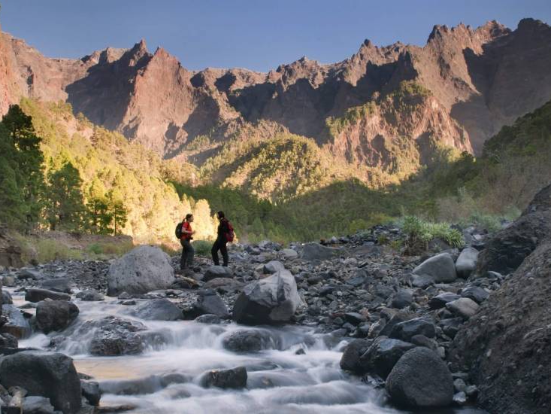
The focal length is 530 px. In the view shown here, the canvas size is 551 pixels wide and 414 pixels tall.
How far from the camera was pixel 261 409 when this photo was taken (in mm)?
6079

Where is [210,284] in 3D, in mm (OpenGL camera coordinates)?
(-1642, -1961, -13493)

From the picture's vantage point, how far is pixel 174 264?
1883cm

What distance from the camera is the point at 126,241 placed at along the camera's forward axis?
49164mm

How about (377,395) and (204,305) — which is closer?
(377,395)

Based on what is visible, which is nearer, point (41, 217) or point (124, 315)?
point (124, 315)

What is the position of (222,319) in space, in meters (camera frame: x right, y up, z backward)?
(-0.98, -2.07, -9.76)

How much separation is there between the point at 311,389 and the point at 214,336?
8.53 ft

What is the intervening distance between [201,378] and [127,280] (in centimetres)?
696

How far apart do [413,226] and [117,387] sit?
38.2 feet

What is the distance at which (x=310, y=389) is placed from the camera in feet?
21.7

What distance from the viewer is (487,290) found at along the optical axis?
340 inches

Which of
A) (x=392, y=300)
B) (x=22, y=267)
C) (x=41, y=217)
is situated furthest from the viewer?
(x=41, y=217)

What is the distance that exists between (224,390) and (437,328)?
9.60 feet

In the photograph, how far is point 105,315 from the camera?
9.97 m

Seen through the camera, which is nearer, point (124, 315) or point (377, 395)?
point (377, 395)

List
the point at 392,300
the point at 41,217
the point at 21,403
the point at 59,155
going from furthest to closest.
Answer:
the point at 59,155
the point at 41,217
the point at 392,300
the point at 21,403

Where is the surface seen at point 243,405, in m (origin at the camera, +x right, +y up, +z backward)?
(-0.38, -2.31, -6.17)

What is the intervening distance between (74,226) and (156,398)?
4922cm

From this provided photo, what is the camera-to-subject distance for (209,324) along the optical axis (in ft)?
30.8

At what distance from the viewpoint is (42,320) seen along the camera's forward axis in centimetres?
893

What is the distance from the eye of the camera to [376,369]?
21.5 ft

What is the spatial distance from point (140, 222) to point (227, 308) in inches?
2805
